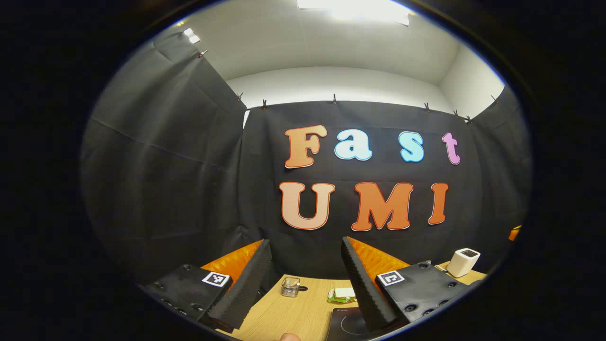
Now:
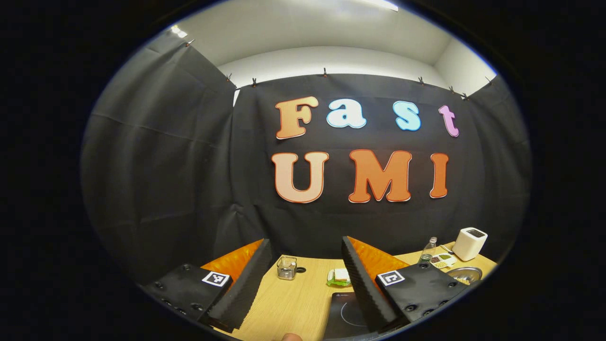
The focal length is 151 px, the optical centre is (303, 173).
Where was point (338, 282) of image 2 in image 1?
[338, 299]
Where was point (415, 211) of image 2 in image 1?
[413, 237]
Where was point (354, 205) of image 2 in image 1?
[356, 233]
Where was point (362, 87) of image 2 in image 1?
[370, 116]
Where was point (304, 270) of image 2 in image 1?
[306, 288]
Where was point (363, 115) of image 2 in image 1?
[370, 147]
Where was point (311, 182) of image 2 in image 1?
[317, 211]
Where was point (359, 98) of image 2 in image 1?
[366, 128]
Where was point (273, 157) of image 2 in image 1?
[281, 185]
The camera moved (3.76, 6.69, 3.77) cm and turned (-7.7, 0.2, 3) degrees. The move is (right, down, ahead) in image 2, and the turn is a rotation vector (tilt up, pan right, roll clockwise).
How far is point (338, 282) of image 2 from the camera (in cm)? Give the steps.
Same point in image 1: (338, 299)
Lens distortion: too large to triangulate
Depth by eye ≈ 44.5 cm
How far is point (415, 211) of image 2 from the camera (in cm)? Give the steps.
Same point in image 1: (413, 237)
Lens distortion: too large to triangulate
Depth by eye ≈ 66.6 cm
